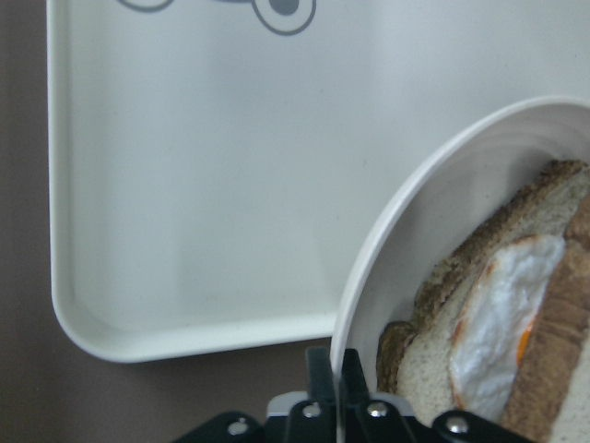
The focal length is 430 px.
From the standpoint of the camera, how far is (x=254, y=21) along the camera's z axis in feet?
0.71

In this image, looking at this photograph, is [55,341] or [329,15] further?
[329,15]

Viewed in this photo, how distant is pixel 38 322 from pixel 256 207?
113mm

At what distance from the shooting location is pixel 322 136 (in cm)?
23.6

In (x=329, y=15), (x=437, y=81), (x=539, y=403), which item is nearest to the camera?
(x=539, y=403)

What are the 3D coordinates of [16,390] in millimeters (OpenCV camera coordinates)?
(-125, 75, 189)

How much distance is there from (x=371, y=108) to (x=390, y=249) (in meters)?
0.11

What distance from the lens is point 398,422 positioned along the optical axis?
4.29 inches

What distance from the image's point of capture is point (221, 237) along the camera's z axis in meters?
0.22

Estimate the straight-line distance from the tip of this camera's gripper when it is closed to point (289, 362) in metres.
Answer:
0.09

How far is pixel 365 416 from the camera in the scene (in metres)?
0.11

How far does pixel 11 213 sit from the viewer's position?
0.18 metres

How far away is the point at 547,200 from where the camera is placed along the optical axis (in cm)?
18.0

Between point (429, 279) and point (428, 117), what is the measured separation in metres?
0.12

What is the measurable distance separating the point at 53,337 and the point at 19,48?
0.13 meters

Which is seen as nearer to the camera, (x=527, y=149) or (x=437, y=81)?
(x=527, y=149)

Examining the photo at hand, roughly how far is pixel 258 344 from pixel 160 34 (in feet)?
0.52

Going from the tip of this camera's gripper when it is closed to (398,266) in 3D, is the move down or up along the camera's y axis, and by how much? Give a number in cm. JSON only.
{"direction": "up", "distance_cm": 4.0}

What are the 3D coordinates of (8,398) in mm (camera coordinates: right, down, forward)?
(-128, 78, 189)

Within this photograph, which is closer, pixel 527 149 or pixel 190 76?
pixel 527 149

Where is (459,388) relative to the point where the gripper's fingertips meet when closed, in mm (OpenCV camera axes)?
(51, 7, 7)

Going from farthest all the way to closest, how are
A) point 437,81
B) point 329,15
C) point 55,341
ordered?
point 437,81 → point 329,15 → point 55,341

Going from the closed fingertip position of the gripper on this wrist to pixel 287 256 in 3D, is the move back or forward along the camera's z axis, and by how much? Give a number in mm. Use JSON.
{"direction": "forward", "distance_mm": 72}

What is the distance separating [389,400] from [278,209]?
12.8 cm

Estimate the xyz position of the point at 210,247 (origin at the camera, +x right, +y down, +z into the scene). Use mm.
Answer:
(-44, 12, 216)

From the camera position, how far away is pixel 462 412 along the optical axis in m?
0.11

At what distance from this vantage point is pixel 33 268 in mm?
188
